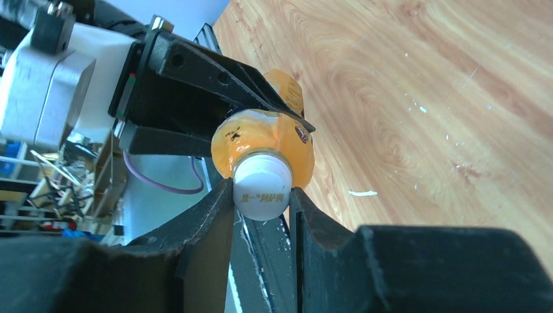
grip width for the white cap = 0.028 m
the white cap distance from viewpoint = 0.137 m
